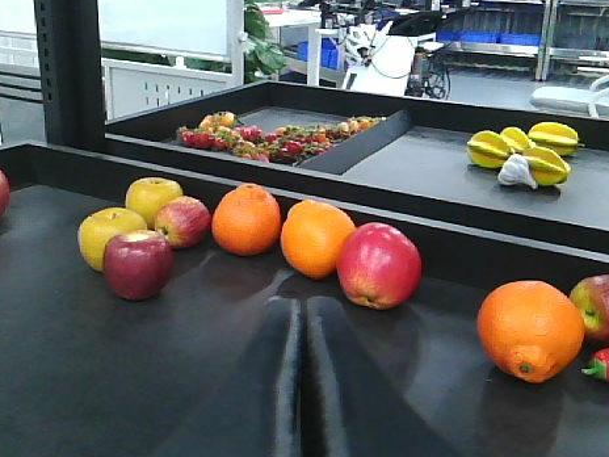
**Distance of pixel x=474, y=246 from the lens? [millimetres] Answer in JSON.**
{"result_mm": 795}

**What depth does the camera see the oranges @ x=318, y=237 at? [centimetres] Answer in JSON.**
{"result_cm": 78.1}

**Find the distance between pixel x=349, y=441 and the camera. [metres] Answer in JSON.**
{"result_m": 0.074}

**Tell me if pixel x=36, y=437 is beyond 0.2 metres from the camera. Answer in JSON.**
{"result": true}

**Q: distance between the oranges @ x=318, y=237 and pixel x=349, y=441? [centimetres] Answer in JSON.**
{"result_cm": 70.7}

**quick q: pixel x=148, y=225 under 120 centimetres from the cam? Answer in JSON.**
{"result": true}

